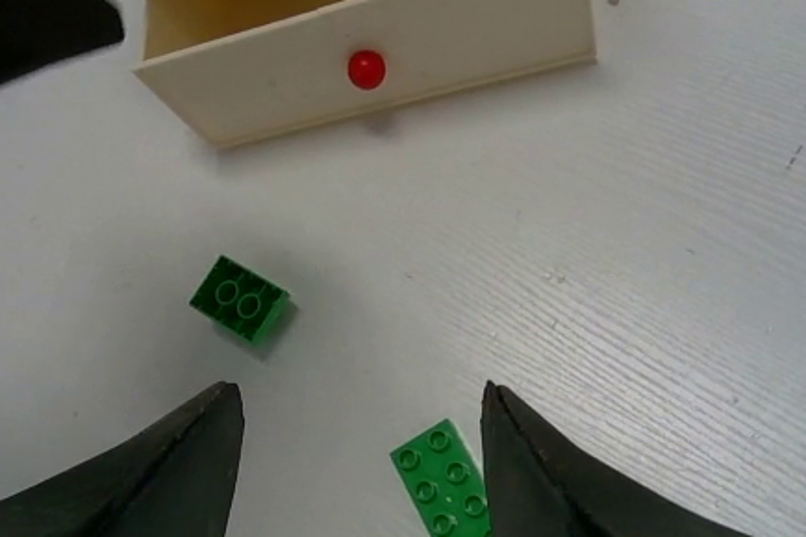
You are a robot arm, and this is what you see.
Find the open drawer and give the pixel. Not visible? Then just say missing.
(484, 41)
